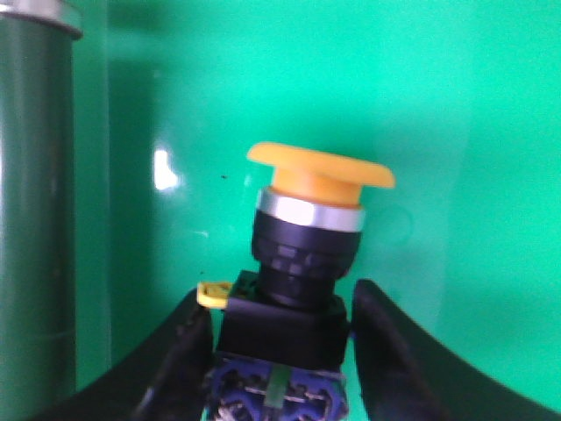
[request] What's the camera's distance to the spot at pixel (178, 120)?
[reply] roughly 15.8 centimetres
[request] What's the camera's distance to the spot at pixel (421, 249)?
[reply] roughly 17.1 centimetres
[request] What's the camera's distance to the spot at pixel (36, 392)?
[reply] roughly 9.5 centimetres
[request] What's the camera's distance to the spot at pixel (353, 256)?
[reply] roughly 10.8 centimetres
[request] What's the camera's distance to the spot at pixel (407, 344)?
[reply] roughly 8.2 centimetres
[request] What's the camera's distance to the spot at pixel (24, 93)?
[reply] roughly 8.9 centimetres
